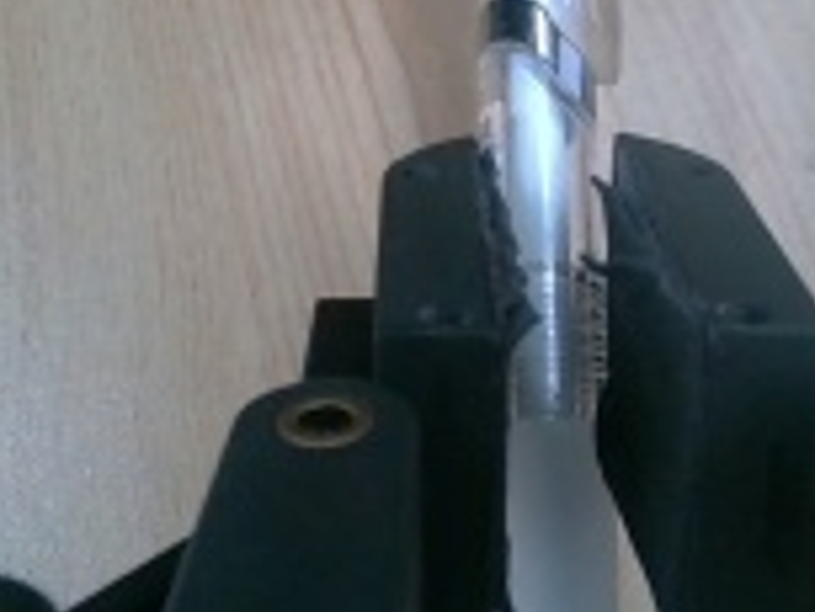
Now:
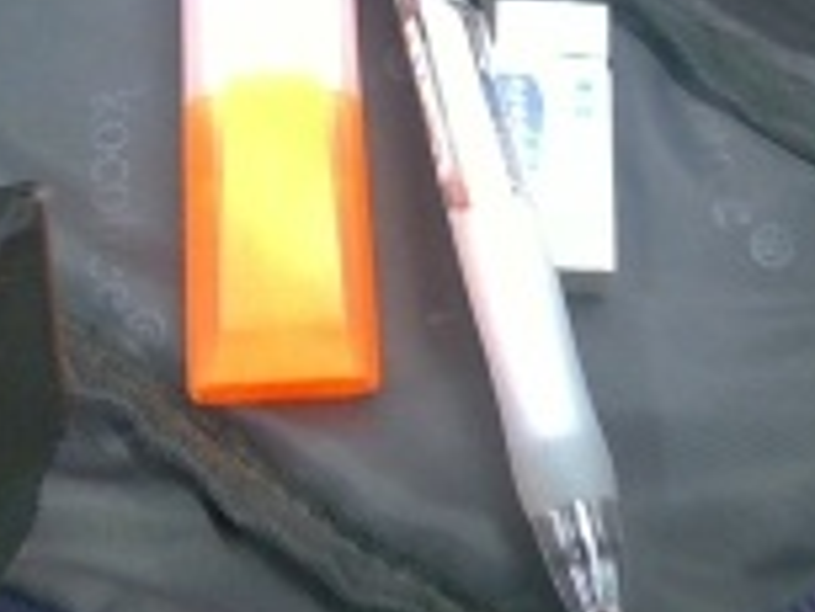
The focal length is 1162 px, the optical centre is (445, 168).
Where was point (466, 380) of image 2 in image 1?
out of view
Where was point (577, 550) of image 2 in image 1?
out of view
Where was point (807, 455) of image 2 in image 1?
out of view
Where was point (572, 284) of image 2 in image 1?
out of view
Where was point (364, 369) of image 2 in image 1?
out of view
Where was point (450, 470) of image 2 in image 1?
out of view
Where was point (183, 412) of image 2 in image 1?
out of view
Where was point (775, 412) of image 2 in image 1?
out of view
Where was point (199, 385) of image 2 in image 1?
out of view
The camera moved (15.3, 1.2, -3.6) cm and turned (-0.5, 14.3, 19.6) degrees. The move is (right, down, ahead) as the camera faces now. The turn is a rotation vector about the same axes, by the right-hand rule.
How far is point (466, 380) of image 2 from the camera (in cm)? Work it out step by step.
Same point in image 1: out of view, so can't triangulate
Depth ≈ 15.5 cm
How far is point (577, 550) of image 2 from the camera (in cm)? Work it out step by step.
Same point in image 1: out of view, so can't triangulate
Depth ≈ 13.2 cm
